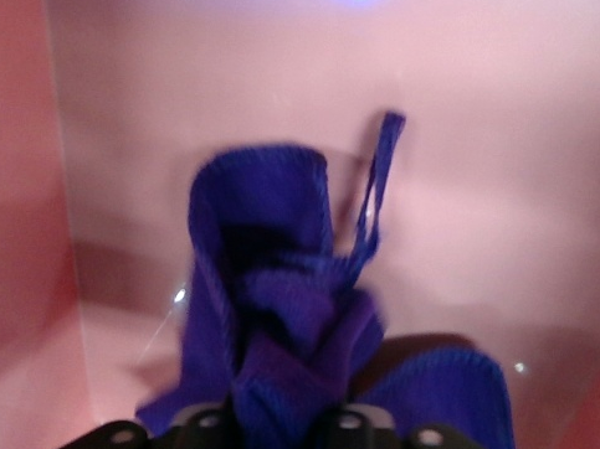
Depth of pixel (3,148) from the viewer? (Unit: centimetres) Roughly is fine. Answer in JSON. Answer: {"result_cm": 15}
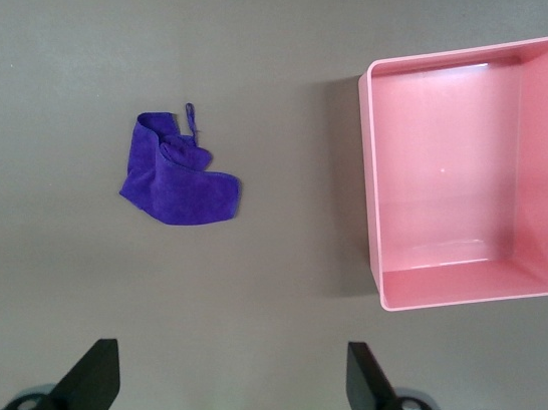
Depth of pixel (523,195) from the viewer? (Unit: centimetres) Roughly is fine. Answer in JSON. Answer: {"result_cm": 57}
